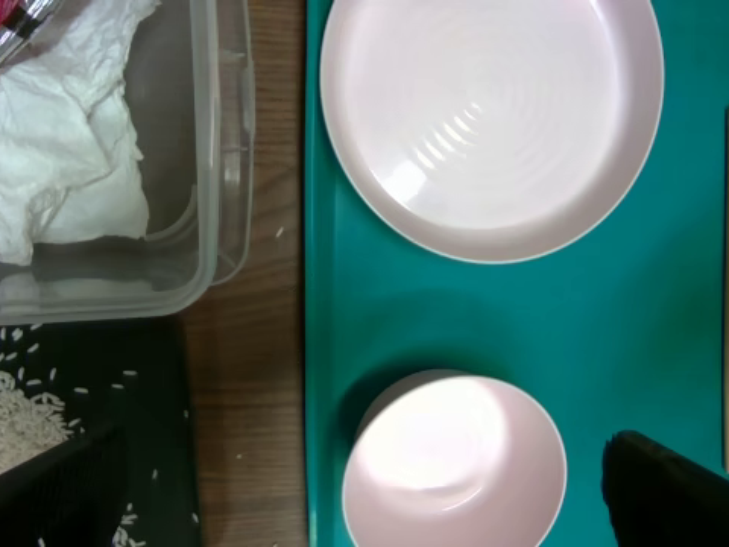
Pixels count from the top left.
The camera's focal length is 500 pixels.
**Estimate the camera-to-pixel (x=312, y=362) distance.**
Approx. 280 millimeters.

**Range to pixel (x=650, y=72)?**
Approx. 274 millimeters.

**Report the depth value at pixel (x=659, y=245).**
Approx. 302 millimeters.

